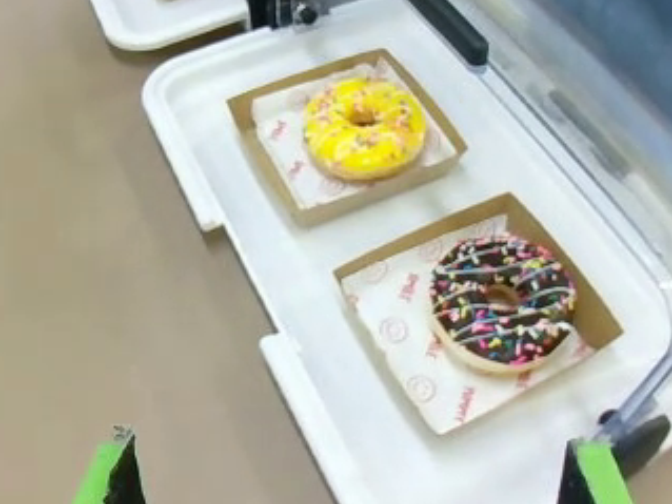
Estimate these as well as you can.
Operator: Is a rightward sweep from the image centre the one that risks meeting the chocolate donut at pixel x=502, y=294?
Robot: yes
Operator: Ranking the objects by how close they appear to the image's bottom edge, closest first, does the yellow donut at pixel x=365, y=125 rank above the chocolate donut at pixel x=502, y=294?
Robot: no
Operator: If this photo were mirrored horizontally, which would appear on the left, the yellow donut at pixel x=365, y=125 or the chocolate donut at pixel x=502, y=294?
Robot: the chocolate donut
